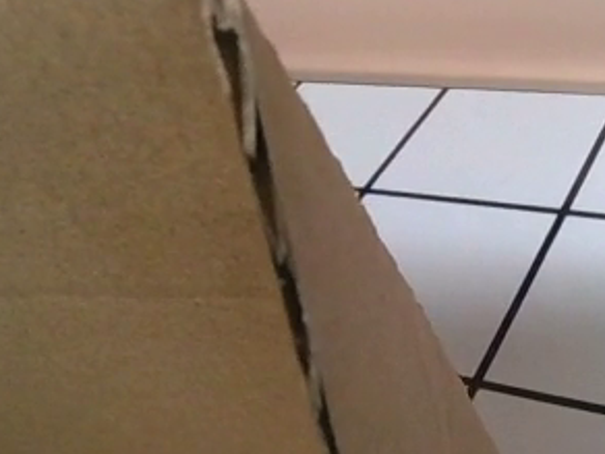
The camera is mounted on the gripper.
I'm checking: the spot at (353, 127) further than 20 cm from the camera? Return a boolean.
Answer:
True
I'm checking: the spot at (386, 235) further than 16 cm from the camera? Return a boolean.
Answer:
True
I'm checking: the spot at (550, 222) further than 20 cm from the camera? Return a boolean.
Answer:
True
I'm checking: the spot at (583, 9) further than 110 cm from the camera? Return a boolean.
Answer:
False
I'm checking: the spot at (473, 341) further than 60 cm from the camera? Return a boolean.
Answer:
False
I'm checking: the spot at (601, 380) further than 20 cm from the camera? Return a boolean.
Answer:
True
